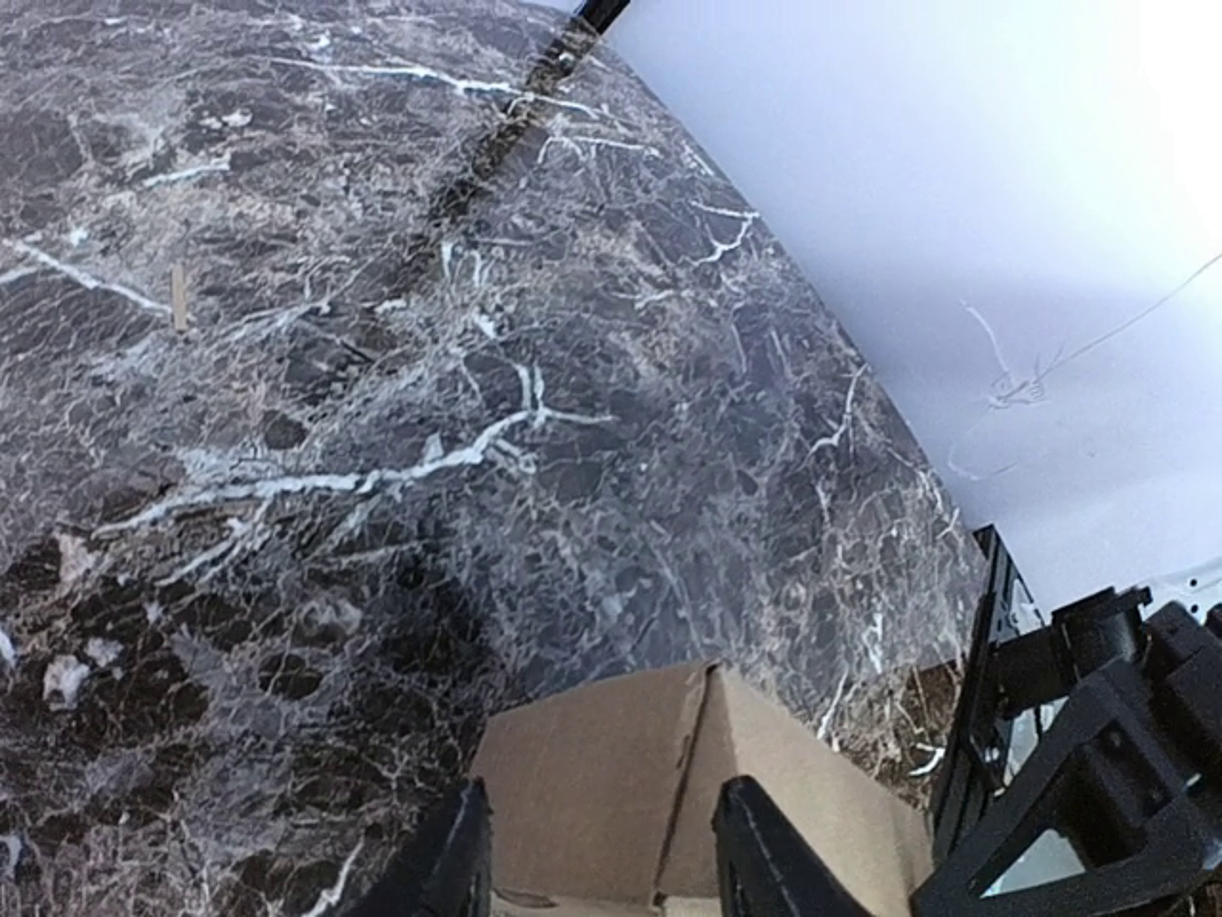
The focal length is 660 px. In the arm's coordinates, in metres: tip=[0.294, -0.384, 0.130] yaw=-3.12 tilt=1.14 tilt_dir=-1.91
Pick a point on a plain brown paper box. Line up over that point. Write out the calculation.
Plain brown paper box: at (604, 774)
Spot straight below the gripper: (374, 819)
Offset right in the image ≈ 0.020 m
Offset up in the image ≈ 0.010 m
Image right, in the arm's axes = (cos(yaw), sin(yaw)) = (cos(-3.12), sin(-3.12)) = (-1.000, -0.022)
Image up, in the arm's axes = (-sin(yaw), cos(yaw)) = (0.022, -1.000)
Move = offset right × image right + offset up × image up = 0.020 × (-1.000, -0.022) + 0.010 × (0.022, -1.000) = (-0.020, -0.010) m
Target = tip + move = (0.294, -0.384) + (-0.020, -0.010) = (0.274, -0.394) m
Length of the move = √((-0.020)² + (-0.010)²) = 0.022 m
Lined up before the move (within 0.02 m)? 0.022 ≥ 0.02, so no
